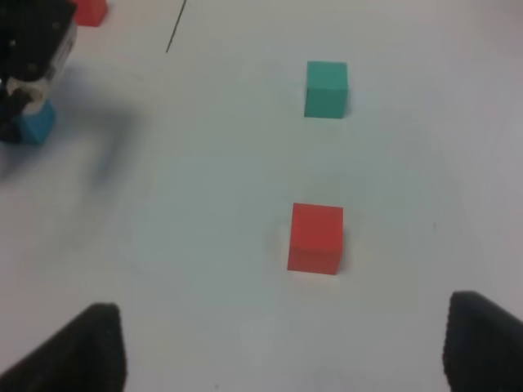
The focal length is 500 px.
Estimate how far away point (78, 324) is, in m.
0.103
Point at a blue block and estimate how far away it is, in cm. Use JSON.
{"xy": [35, 126], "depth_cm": 47.7}
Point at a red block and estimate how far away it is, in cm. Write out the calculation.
Location: (316, 230)
Edge pixels: (313, 272), (320, 205)
Size in pixels = √((320 − 313)² + (272 − 205)²) = 67 px
True size ≈ 5.4 cm
Distance from the camera = focal length × true size ÷ size in pixels = 500 × 5.4 ÷ 67 = 40.3 cm
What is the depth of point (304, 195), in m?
0.457
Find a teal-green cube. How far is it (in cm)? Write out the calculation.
Location: (328, 79)
Edge pixels: (325, 118), (328, 62)
Size in pixels = √((328 − 325)² + (118 − 62)²) = 56 px
True size ≈ 5.6 cm
Distance from the camera = focal length × true size ÷ size in pixels = 500 × 5.6 ÷ 56 = 50.0 cm
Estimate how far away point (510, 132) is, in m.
0.516
